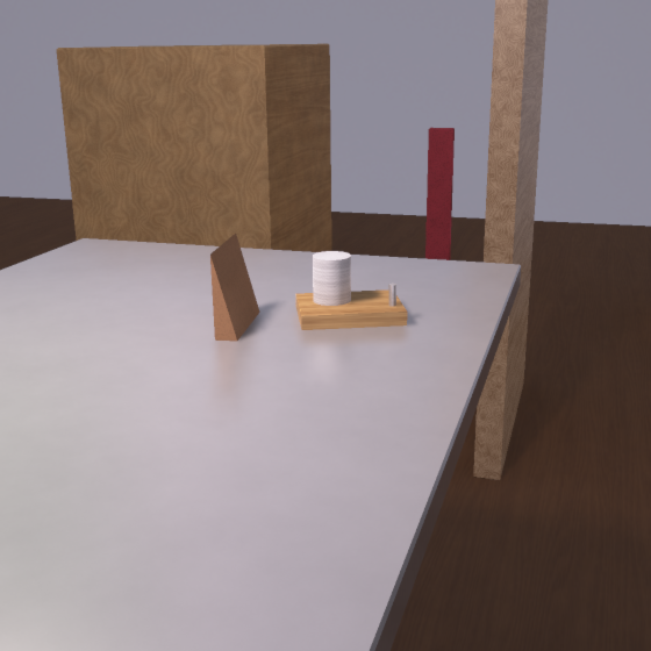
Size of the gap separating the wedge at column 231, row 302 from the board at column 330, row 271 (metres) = 0.039
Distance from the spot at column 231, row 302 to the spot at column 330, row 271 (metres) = 0.108
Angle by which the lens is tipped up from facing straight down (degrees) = 72
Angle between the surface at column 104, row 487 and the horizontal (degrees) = 0
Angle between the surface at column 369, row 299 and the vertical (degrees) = 90
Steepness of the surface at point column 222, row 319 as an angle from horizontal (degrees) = 89
